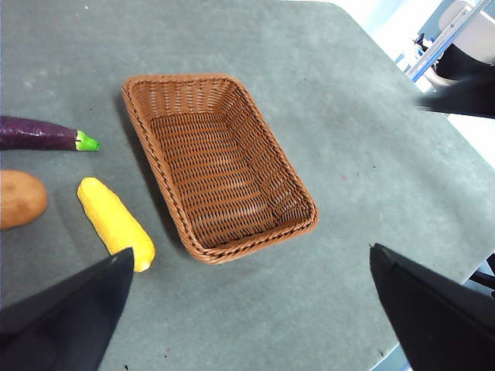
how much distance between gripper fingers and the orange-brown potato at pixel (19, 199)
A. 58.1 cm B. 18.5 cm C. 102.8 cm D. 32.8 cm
D
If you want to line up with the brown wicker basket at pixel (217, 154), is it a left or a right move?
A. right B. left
B
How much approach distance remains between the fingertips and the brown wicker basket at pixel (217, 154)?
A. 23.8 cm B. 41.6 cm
B
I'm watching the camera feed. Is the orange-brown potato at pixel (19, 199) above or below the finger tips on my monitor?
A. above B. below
A
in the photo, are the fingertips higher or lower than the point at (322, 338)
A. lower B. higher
B
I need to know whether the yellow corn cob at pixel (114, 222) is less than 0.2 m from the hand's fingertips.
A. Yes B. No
B
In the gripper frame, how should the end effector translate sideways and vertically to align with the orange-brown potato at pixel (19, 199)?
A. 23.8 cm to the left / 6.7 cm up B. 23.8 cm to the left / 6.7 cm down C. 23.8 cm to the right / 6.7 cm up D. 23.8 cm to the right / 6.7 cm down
B
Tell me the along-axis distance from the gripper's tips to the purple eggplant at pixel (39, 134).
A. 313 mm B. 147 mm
A
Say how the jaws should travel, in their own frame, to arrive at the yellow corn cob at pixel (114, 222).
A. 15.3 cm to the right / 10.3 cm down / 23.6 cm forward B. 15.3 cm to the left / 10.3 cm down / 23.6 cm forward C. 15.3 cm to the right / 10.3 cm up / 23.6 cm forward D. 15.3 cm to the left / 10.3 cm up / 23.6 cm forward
B
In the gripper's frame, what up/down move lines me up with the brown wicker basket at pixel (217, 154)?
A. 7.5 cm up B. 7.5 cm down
B
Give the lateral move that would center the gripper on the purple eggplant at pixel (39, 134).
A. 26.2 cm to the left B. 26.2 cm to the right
A
